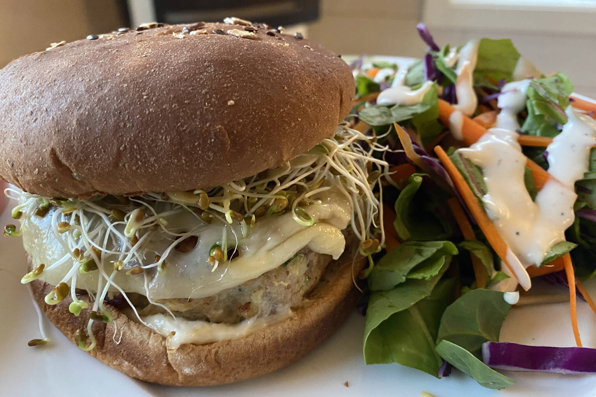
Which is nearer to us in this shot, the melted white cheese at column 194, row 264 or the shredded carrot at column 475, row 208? the melted white cheese
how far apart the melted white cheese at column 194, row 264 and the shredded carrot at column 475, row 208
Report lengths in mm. 107 mm
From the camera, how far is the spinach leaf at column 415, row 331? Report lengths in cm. 16.5 cm
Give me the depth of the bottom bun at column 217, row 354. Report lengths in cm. 14.7 cm
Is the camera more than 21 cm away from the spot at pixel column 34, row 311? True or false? false
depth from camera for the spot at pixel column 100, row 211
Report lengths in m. 0.150 m
